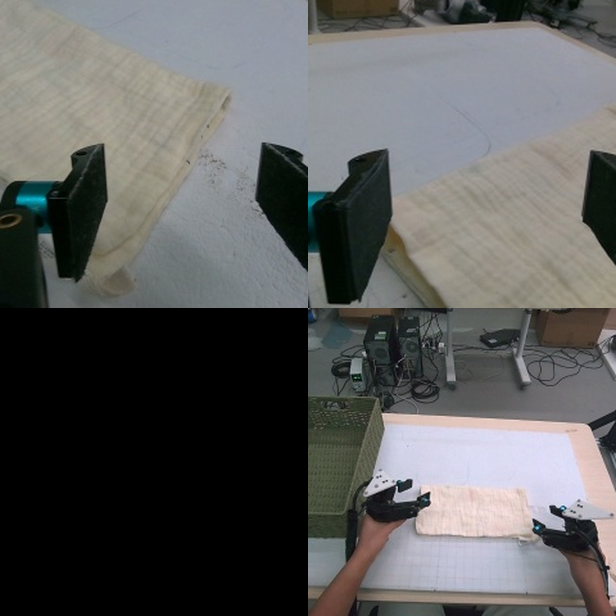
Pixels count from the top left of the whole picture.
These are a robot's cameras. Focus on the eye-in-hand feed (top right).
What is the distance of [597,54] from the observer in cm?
51.9

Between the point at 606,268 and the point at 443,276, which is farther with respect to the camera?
the point at 606,268

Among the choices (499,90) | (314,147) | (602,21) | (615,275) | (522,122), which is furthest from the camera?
(602,21)

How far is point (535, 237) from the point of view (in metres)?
0.193

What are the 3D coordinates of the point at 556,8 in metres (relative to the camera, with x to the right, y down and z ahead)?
(1.040, -1.596, 3.459)

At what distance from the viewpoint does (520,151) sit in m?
0.258

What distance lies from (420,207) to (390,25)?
231.8cm

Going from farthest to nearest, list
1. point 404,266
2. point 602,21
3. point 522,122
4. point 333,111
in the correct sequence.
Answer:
point 602,21
point 522,122
point 333,111
point 404,266

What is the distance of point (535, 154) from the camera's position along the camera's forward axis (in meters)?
0.259

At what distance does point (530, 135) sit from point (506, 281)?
0.484 feet

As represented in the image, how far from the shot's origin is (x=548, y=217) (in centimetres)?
20.8

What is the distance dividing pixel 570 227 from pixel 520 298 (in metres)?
0.066

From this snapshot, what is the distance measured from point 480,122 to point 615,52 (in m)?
3.056

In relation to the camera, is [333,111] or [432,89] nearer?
[333,111]

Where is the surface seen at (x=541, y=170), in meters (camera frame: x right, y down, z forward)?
(0.061, 0.013, 0.244)

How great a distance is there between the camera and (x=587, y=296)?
0.552 feet

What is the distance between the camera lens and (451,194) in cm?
20.5

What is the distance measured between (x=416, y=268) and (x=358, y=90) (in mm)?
183

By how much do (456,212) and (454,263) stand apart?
3.5cm

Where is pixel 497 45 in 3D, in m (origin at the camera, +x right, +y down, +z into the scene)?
(0.050, -0.152, 0.445)

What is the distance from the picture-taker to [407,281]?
0.155 meters

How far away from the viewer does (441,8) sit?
2359 millimetres

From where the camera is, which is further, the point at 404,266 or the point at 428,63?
the point at 428,63
